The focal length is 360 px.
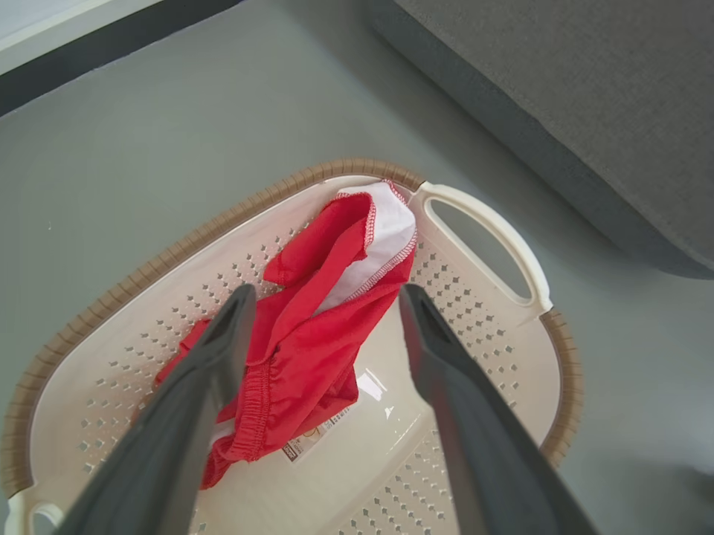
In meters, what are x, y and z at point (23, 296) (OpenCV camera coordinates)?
(-0.306, 0.026, 0.294)

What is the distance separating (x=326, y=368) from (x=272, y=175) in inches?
9.17

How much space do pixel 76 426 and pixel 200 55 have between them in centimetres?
42.1

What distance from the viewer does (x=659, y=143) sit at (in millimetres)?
284

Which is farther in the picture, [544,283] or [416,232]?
[416,232]

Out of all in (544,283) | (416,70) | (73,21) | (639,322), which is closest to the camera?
(544,283)

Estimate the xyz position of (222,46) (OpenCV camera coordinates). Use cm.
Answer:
(-16.5, -27.2, 43.0)

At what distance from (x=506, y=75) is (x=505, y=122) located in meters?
0.053

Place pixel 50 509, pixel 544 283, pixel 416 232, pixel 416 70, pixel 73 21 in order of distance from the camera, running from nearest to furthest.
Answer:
pixel 50 509
pixel 544 283
pixel 416 232
pixel 73 21
pixel 416 70

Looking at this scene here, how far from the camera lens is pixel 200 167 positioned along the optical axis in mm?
375

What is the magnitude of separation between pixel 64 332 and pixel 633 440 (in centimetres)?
50.4

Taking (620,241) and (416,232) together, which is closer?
(416,232)

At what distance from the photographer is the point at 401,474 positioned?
27.7 cm

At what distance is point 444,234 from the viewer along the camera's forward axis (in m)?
0.266

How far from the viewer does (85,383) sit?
198 mm

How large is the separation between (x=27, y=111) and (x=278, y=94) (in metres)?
0.275

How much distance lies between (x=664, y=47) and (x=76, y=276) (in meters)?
0.500

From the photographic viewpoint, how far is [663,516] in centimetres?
34.5

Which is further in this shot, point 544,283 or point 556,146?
point 556,146

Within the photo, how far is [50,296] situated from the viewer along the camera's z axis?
0.300 metres

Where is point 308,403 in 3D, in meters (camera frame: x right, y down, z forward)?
(-0.033, 0.095, 0.242)

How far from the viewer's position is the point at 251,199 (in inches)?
9.03

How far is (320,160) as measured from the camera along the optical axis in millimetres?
409
